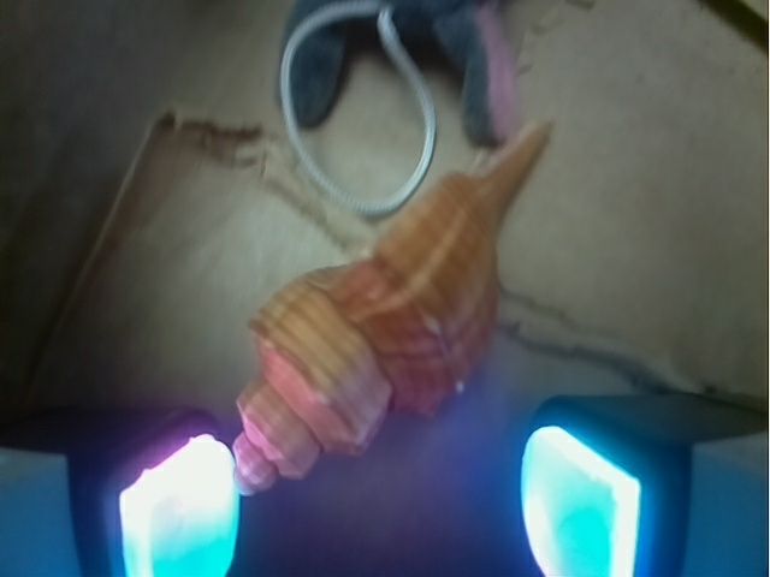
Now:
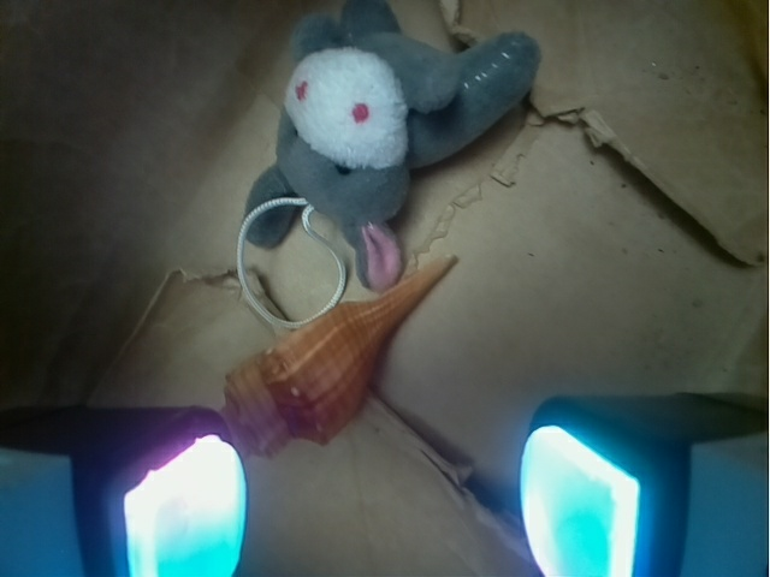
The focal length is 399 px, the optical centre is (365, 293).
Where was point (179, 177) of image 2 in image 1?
[174, 47]
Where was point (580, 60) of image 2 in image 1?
out of view
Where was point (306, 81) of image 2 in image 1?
out of view
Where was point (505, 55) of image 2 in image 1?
out of view
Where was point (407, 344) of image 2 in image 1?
[543, 214]
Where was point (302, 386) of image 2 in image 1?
moved
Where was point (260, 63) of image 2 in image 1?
out of view
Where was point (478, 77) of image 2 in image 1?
out of view
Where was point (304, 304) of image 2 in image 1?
[378, 187]
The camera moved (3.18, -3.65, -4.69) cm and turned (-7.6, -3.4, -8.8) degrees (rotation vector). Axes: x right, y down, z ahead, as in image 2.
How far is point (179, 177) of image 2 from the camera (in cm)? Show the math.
Same point in image 1: (174, 47)
Lens distortion: too large to triangulate
Depth by eye ≈ 12.9 cm
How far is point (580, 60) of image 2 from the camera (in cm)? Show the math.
Same point in image 1: out of view, so can't triangulate
Depth by eye ≈ 11.4 cm
